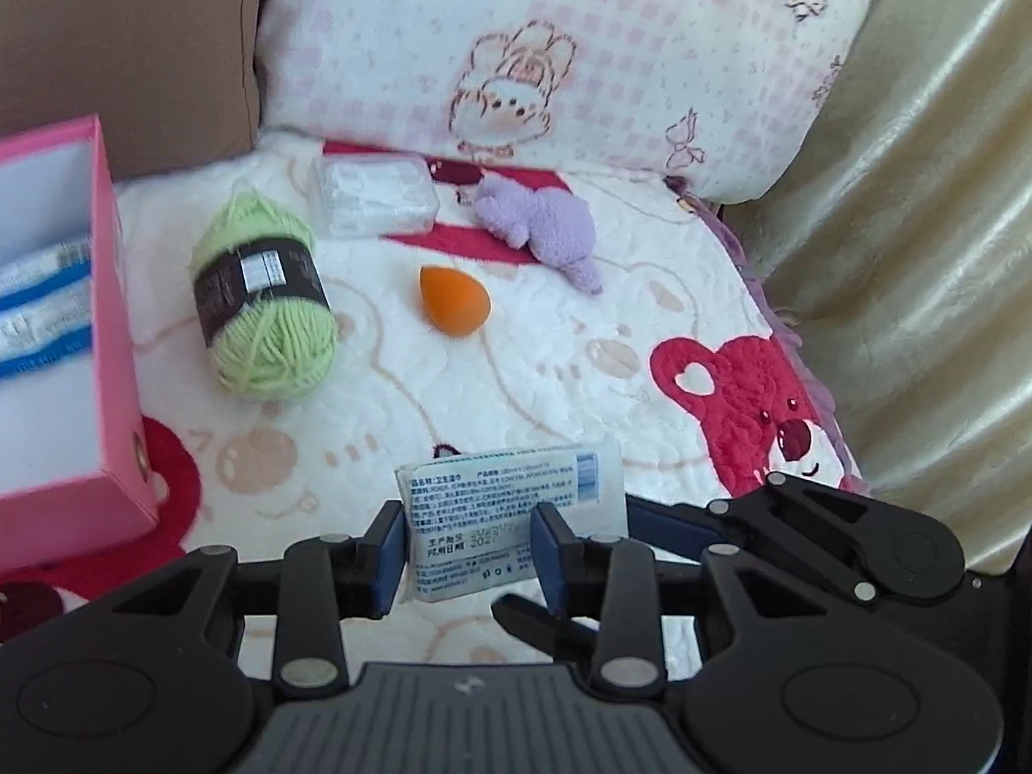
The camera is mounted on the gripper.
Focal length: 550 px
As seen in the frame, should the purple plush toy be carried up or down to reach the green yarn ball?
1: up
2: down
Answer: 2
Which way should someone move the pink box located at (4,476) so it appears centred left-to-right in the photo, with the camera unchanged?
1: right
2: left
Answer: 1
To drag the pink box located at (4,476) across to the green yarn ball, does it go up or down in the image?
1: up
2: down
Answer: 1
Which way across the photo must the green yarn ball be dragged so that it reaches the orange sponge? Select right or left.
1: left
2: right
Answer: 2
